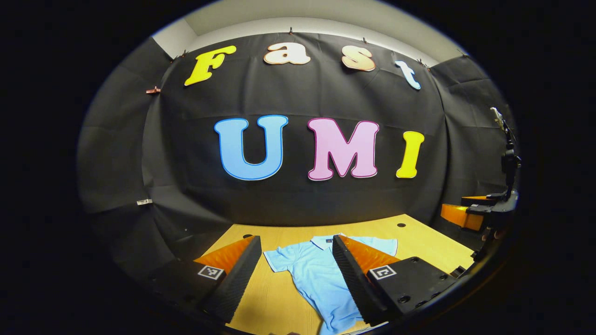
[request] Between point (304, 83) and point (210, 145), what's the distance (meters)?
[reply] 0.554 meters.
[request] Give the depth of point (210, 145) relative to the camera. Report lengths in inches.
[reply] 23.7 inches.
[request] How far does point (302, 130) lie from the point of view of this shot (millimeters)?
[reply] 624 millimeters.
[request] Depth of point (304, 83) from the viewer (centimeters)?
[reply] 60.0 centimeters.
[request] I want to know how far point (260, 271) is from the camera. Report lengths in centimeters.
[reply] 38.4 centimeters.
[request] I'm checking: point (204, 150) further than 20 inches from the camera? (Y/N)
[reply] Y.
